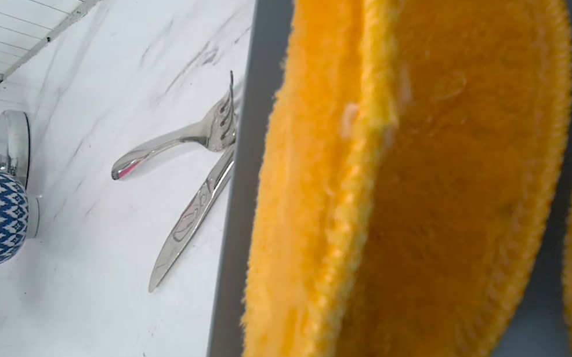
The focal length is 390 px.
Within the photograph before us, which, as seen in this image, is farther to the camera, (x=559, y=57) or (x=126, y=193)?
(x=126, y=193)

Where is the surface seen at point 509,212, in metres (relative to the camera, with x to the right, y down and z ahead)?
(0.050, 0.007, 0.085)

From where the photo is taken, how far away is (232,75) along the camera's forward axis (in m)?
0.21

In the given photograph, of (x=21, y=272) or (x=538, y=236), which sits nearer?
(x=538, y=236)

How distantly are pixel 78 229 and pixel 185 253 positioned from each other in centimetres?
19.8

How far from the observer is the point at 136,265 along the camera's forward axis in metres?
0.28

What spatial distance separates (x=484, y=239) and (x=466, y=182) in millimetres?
13

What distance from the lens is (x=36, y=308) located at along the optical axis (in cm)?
47.1

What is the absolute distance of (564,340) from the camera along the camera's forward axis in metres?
0.10

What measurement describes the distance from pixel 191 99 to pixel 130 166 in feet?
0.30

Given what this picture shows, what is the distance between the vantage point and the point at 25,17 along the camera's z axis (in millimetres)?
543

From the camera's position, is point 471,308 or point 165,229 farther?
point 165,229

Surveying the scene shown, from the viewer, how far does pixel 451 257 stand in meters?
0.09

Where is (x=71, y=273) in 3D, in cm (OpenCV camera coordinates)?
(-21.0, 8.8, 38.8)

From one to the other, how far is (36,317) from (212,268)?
0.37 metres

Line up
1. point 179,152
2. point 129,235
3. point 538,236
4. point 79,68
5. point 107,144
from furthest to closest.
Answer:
point 79,68 → point 107,144 → point 129,235 → point 179,152 → point 538,236

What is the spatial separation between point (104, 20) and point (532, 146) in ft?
1.25

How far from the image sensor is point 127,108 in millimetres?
318

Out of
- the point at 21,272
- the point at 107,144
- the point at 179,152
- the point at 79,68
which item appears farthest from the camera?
the point at 21,272

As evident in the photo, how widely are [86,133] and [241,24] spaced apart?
0.24 meters

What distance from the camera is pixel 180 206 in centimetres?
24.7

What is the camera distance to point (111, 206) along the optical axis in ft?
1.07

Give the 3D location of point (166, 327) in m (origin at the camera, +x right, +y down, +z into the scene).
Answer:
(-0.075, 0.088, 0.248)
